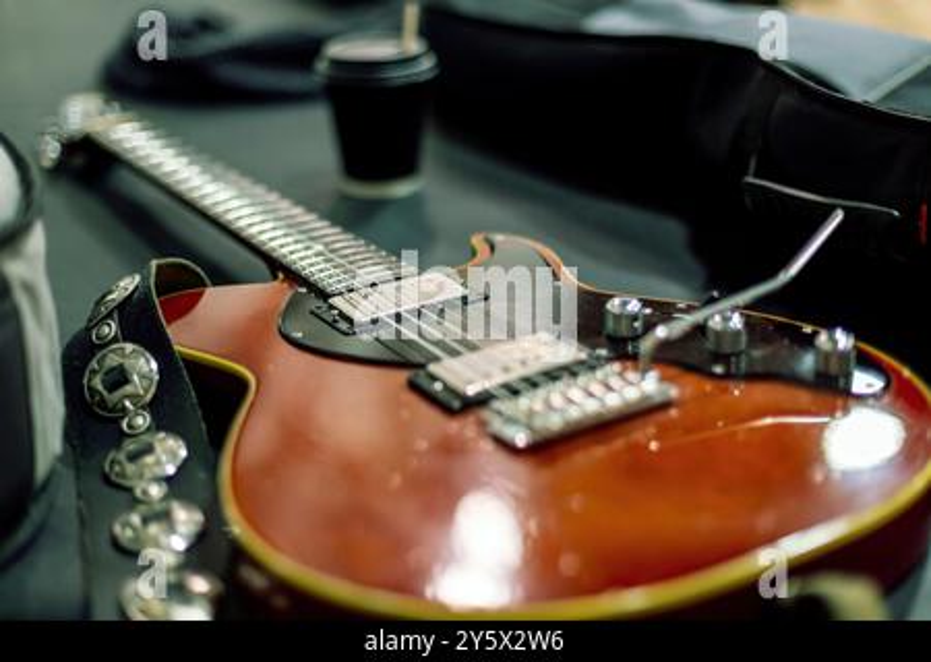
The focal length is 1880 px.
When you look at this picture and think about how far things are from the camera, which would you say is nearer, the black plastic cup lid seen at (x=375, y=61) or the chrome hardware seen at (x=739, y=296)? the chrome hardware
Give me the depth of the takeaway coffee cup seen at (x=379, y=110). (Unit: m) about 1.355 m
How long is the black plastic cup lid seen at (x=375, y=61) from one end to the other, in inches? about 3.3 in
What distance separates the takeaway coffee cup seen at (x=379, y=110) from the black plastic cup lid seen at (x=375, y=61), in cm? about 3.7 cm
